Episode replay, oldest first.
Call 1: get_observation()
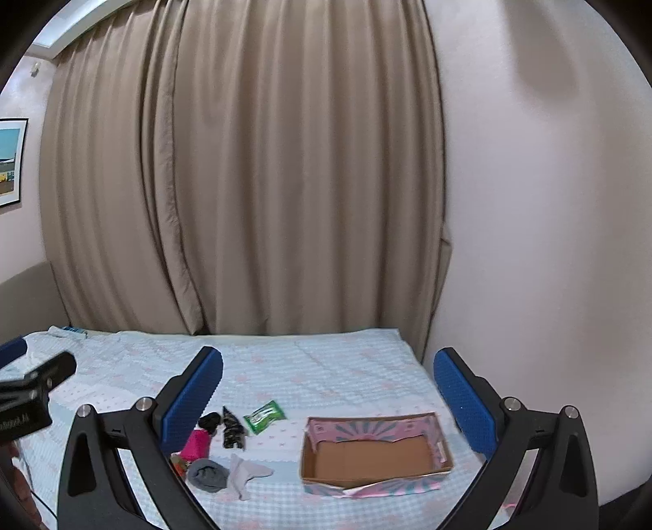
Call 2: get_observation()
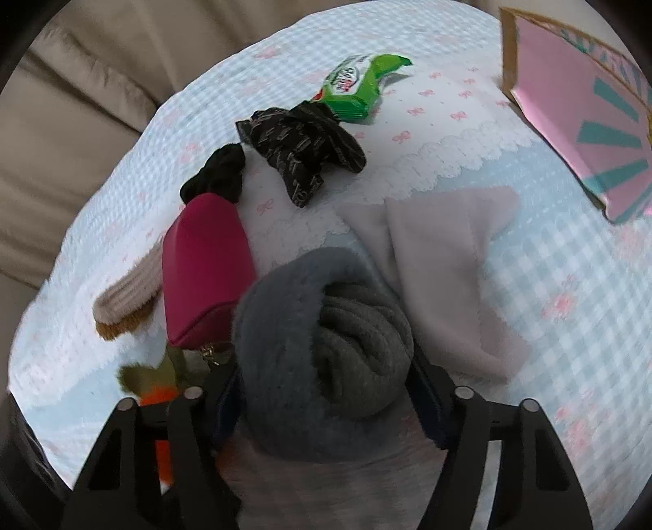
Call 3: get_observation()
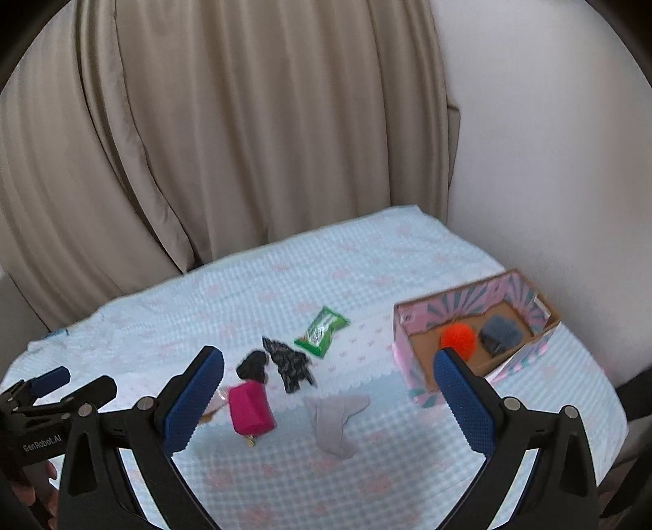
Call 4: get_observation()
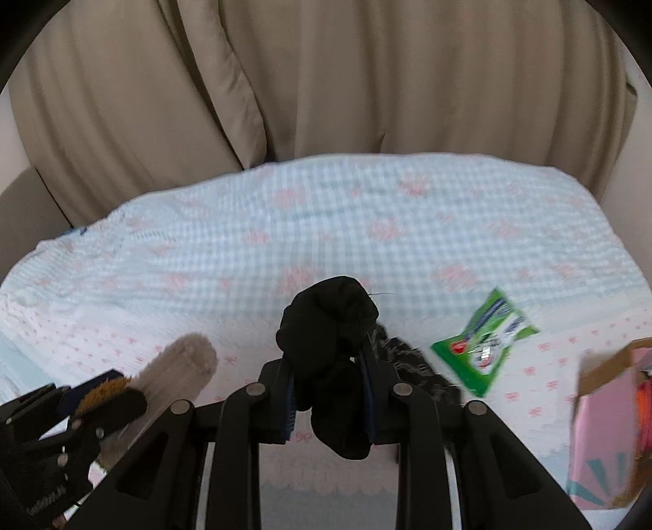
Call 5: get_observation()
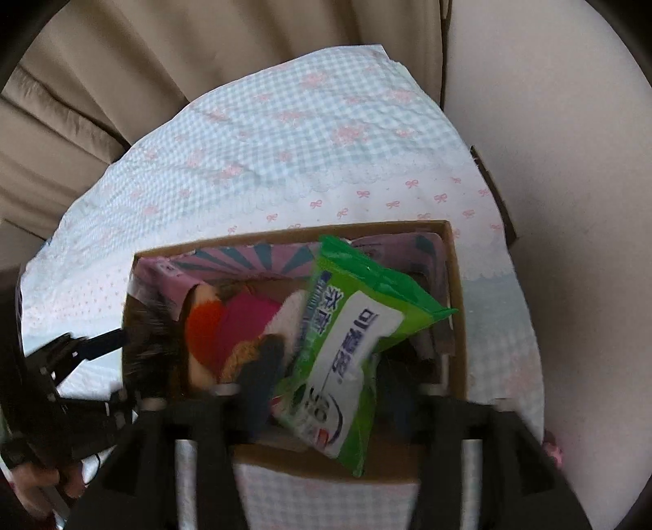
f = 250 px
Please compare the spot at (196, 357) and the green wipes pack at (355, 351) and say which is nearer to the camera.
The nearer one is the green wipes pack at (355, 351).
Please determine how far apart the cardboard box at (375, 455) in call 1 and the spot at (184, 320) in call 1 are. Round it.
Close to 94 cm.
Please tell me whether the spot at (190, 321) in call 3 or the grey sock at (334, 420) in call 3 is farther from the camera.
The more distant is the spot at (190, 321) in call 3.
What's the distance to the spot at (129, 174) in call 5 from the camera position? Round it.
Around 45 cm.
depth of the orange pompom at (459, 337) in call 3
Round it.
That's 39 cm.
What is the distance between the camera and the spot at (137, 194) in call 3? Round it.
Estimated at 60 cm.
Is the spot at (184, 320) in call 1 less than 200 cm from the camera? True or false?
True.
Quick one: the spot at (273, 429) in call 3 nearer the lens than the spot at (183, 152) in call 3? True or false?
True.
